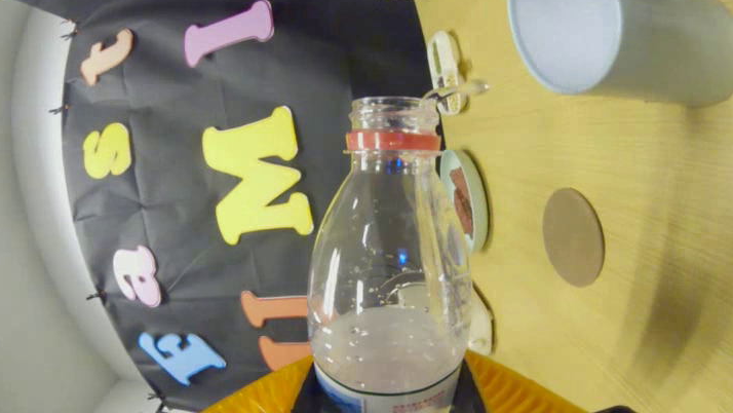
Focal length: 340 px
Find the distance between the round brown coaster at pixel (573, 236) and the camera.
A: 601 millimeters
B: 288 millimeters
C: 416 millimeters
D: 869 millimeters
B: 288 millimeters
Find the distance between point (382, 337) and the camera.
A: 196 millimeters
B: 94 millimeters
B: 94 millimeters
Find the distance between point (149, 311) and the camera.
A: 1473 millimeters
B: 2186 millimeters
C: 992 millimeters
C: 992 millimeters
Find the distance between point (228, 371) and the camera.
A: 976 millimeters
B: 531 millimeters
A: 976 millimeters
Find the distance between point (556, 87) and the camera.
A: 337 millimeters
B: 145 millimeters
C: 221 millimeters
B: 145 millimeters
